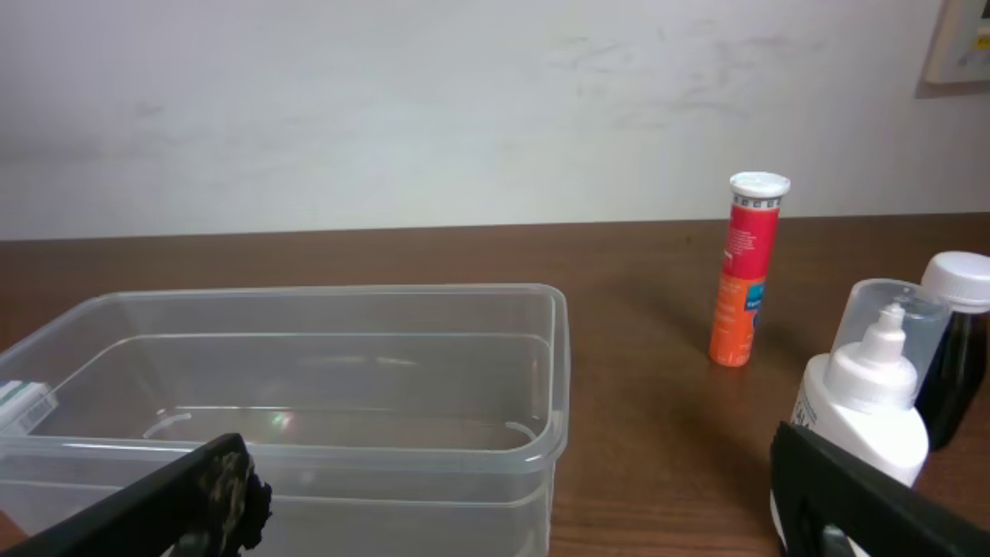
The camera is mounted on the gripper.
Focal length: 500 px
**Would a rightward swipe starting at the white cap seen at (961, 279), as seen by the camera, head toward the orange tube?**
No.

**If a grasp were aimed at the exact centre of this view, on which side of the white pump bottle seen at (867, 406) would the gripper close, right or left?**
Left.

**If rows were numbered upward starting from the bottom edge, which of the orange tube or the white pump bottle seen at (867, 406) would be in a lower-numbered row?**
The white pump bottle.

**Suppose the camera were aimed squarely at the white cap seen at (961, 279). Which way, right or left, should it pan to center the orange tube?**
Left.

**With respect to the white pump bottle seen at (867, 406), does a rightward slide of the gripper in the camera image move it toward it or away from it?**
Toward it.

**With view-space z negative in front of the camera, would the orange tube or the white pump bottle seen at (867, 406) have a z of smaller magnitude? Answer the orange tube or the white pump bottle seen at (867, 406).**
The white pump bottle.

